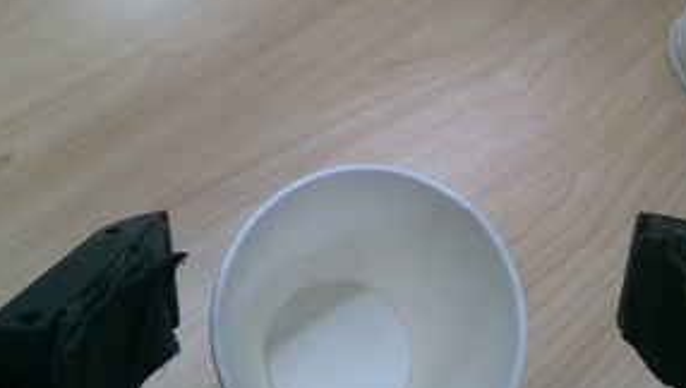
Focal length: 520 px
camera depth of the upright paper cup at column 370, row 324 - 19.1 centimetres
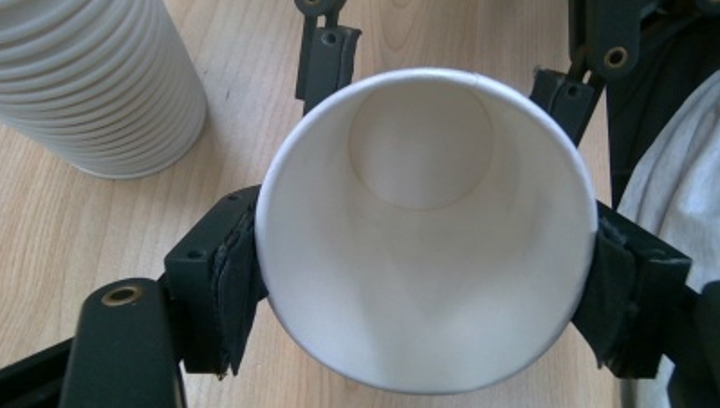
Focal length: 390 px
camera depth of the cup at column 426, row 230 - 14.3 centimetres
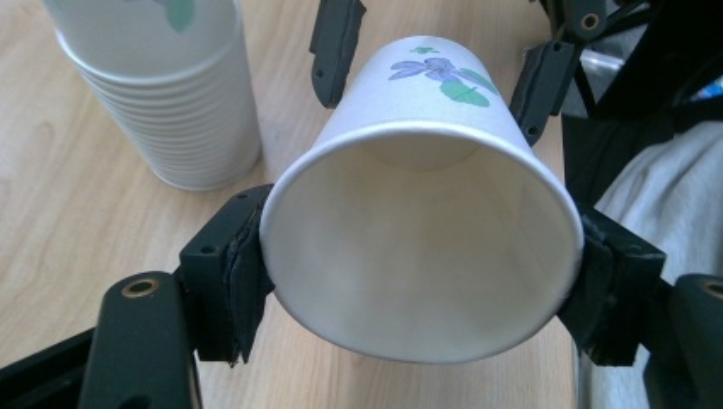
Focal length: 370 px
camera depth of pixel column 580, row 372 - 21.7 centimetres
